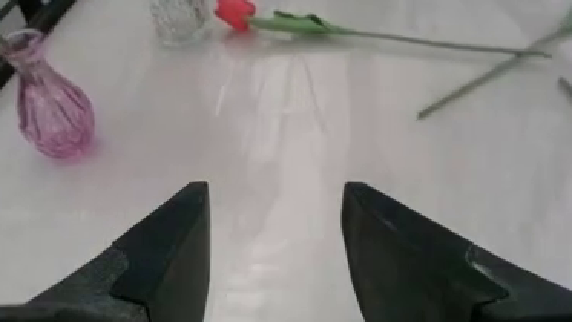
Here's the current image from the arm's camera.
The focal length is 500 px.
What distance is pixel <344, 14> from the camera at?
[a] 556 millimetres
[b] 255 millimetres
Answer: [a] 556 millimetres
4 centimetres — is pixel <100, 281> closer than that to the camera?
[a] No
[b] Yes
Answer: [a] No
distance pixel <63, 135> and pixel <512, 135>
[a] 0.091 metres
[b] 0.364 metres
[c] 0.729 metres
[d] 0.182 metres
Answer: [b] 0.364 metres
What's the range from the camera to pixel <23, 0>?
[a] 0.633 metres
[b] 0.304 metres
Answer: [a] 0.633 metres
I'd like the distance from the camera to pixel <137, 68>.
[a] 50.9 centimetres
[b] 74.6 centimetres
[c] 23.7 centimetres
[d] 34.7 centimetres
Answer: [a] 50.9 centimetres
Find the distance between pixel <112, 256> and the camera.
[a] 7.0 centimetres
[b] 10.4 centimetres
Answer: [a] 7.0 centimetres
